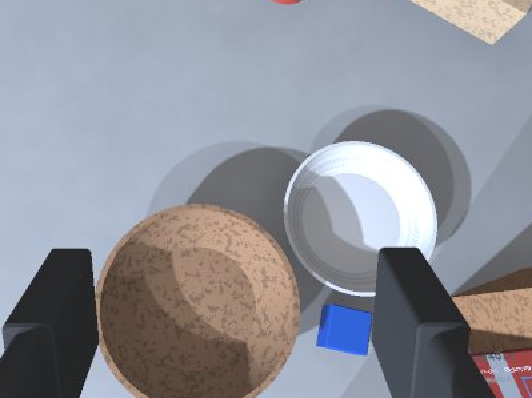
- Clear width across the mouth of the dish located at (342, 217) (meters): 0.113 metres
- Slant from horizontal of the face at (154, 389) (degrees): 60°
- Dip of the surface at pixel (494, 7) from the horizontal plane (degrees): 90°
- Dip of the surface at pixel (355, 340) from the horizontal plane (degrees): 0°
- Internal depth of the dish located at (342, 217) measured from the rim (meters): 0.024 metres
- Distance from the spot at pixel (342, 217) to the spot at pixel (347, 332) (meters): 0.091 metres
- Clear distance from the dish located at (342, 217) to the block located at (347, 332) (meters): 0.010 metres
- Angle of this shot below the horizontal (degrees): 75°
